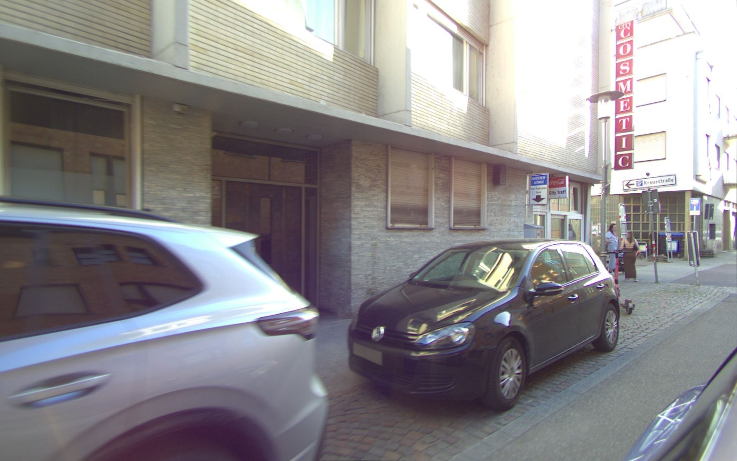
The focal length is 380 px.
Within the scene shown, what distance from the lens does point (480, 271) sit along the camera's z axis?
454cm

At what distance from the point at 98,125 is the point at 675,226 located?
23687 millimetres

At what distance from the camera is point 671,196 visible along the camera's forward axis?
73.4 ft

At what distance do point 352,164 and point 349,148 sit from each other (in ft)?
0.94

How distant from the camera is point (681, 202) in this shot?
22.3 metres

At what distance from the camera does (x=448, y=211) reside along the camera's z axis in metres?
8.26

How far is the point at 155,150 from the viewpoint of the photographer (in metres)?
4.71

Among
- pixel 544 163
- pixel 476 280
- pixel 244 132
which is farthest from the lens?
pixel 544 163

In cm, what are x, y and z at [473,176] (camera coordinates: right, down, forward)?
(258, -112, 896)

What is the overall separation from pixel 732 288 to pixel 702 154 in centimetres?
1424

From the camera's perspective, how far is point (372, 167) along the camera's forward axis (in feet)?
23.0

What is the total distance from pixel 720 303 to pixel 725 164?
24167mm

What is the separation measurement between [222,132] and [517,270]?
479 cm

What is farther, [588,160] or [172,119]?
[588,160]

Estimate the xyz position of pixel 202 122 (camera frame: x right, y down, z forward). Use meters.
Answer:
(-2.16, -1.33, 5.10)

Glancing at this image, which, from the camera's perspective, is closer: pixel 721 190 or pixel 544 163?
pixel 544 163

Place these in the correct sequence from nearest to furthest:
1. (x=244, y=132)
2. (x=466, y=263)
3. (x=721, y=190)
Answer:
(x=466, y=263) → (x=244, y=132) → (x=721, y=190)

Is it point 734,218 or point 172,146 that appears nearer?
point 172,146

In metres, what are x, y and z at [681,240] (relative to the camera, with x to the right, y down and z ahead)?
(17.71, 0.77, 21.26)

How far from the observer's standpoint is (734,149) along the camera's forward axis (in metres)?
27.0

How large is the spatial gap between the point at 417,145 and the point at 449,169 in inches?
45.8

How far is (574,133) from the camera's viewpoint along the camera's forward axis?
11742 mm

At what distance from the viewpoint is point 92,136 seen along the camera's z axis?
4634 millimetres
